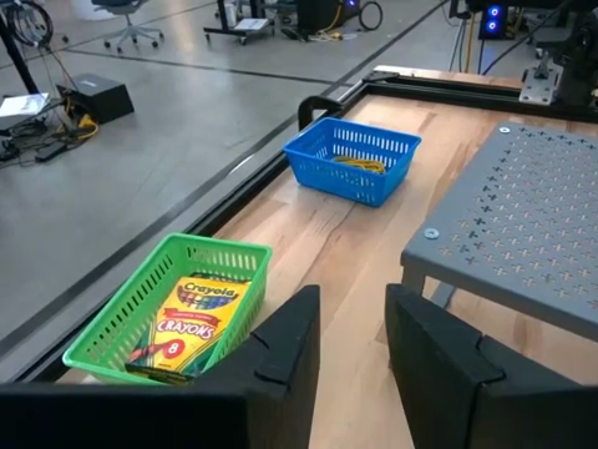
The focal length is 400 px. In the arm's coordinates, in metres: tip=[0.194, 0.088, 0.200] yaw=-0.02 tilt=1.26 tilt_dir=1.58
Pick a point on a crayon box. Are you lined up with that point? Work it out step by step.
Crayon box: pixel (196, 317)
Spot straight below the gripper: (358, 439)
Offset right in the picture ≈ -0.129 m
Offset up in the picture ≈ 0.149 m
Picture right, in the arm's axes = (cos(yaw), sin(yaw)) = (cos(-0.02), sin(-0.02)) = (1.000, -0.020)
Picture up, in the arm's axes = (-sin(yaw), cos(yaw)) = (0.020, 1.000)
Move = offset right × picture right + offset up × picture up = -0.129 × (1.000, -0.020) + 0.149 × (0.020, 1.000) = (-0.126, 0.152) m
Goal = tip + move = (0.194, 0.088) + (-0.126, 0.152) = (0.068, 0.240) m
Distance to move = √((-0.126)² + 0.152²) = 0.197 m
Lined up (within 0.02 m)? 0.197 ≥ 0.02, so no
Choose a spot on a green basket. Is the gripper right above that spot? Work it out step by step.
Green basket: pixel (120, 331)
Spot straight below the gripper: (358, 439)
Offset right in the picture ≈ -0.189 m
Offset up in the picture ≈ 0.135 m
Picture right, in the arm's axes = (cos(yaw), sin(yaw)) = (cos(-0.02), sin(-0.02)) = (1.000, -0.020)
Picture up, in the arm's axes = (-sin(yaw), cos(yaw)) = (0.020, 1.000)
Move = offset right × picture right + offset up × picture up = -0.189 × (1.000, -0.020) + 0.135 × (0.020, 1.000) = (-0.186, 0.139) m
Goal = tip + move = (0.194, 0.088) + (-0.186, 0.139) = (0.008, 0.227) m
Distance to move = √((-0.186)² + 0.139²) = 0.232 m
Lined up (within 0.02 m)? 0.232 ≥ 0.02, so no
